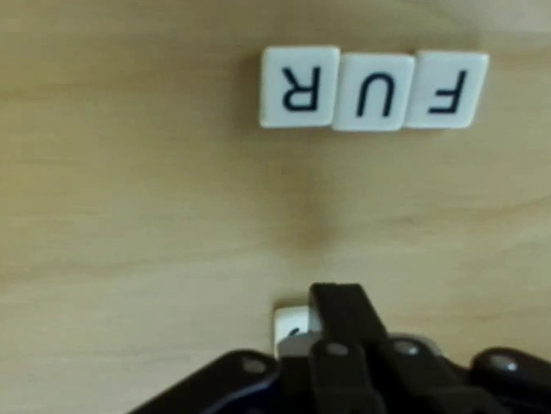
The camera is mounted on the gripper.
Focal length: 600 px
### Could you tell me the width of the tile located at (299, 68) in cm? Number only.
1.8

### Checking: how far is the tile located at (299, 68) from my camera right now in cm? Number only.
14.3

